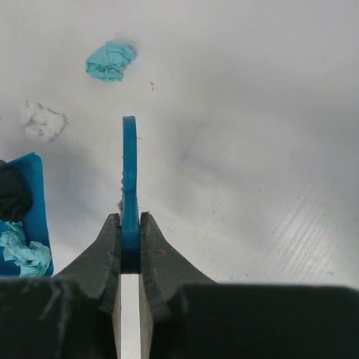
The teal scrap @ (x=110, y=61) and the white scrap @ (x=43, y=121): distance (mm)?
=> About 130 millimeters.
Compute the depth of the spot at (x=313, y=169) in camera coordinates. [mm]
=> Close to 345 millimeters.
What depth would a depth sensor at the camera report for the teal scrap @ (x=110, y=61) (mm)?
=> It's about 377 millimeters away.
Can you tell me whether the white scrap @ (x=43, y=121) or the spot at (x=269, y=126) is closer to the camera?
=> The spot at (x=269, y=126) is nearer.
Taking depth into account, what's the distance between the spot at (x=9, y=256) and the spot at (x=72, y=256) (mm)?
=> Around 126 millimeters, point to point.
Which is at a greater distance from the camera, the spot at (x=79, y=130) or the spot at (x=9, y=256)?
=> The more distant is the spot at (x=79, y=130).
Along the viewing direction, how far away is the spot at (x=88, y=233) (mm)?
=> Somewhere near 410 millimeters.
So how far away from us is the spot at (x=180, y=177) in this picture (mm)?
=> It's roughly 378 millimeters from the lens.
